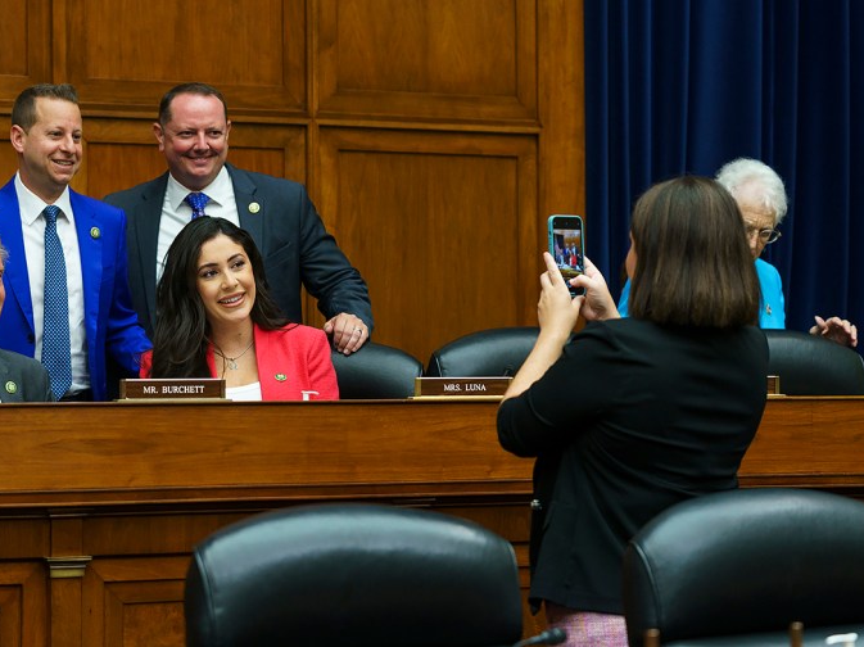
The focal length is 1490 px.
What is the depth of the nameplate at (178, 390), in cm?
313.3
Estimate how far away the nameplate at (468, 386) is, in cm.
332.6
